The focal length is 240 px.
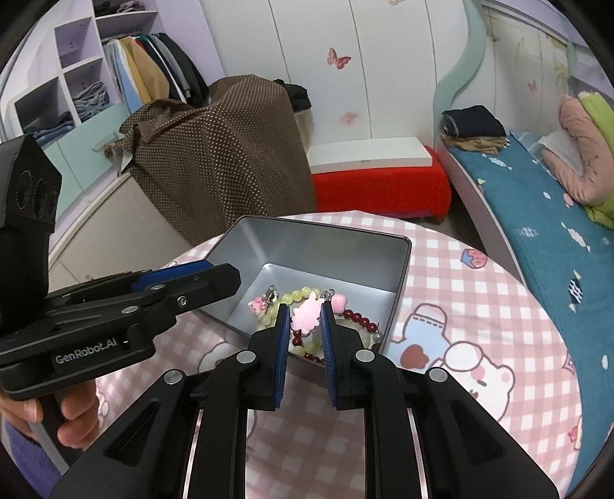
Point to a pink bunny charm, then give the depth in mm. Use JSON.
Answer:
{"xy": [307, 319], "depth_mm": 128}

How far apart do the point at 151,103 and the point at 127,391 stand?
104.8 cm

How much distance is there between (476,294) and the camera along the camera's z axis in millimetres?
165

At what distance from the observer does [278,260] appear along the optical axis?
0.770ft

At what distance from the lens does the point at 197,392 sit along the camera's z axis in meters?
0.064

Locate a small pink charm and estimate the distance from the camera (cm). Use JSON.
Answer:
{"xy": [258, 306], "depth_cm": 21.0}

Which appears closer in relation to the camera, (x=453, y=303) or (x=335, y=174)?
(x=453, y=303)

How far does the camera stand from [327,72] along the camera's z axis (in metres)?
0.979

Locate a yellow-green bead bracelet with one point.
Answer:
(299,294)

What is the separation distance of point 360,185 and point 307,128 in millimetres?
503

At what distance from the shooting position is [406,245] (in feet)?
0.467

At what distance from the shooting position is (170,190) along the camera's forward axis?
0.776 m

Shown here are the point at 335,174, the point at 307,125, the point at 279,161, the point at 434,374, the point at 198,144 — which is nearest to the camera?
the point at 434,374

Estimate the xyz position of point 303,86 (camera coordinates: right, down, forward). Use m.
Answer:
(0.010, -0.921, 1.061)

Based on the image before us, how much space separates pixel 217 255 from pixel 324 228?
0.089 meters

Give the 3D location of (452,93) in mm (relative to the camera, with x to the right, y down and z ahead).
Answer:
(815, -879, 866)

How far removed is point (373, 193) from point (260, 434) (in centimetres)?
112.2

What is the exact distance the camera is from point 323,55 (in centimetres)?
90.5

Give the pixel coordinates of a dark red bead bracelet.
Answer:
(357, 319)

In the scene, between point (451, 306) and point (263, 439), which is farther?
point (451, 306)

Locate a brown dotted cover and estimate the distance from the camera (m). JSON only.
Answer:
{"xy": [223, 154], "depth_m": 0.604}

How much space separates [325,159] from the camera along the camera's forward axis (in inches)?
44.18

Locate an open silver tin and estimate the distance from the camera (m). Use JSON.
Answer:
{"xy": [326, 227], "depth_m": 0.169}
